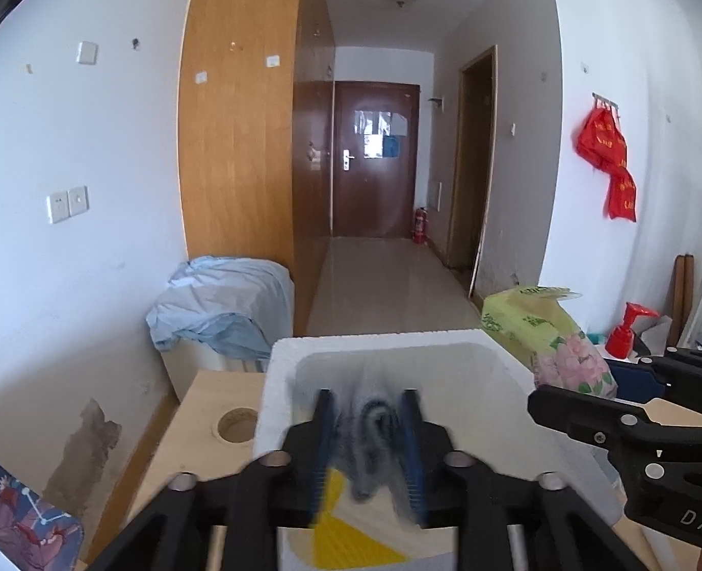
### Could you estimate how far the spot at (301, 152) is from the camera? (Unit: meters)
The range from the camera to the spot at (301, 152) is 1.568 meters.

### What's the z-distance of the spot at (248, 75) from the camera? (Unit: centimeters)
Measured from the camera, the spot at (248, 75) is 116.4 centimeters away.

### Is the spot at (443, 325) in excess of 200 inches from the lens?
No

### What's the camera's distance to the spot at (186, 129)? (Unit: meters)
In this image, the depth of the spot at (186, 129) is roughly 1.248 meters.

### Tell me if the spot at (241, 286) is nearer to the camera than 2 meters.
Yes

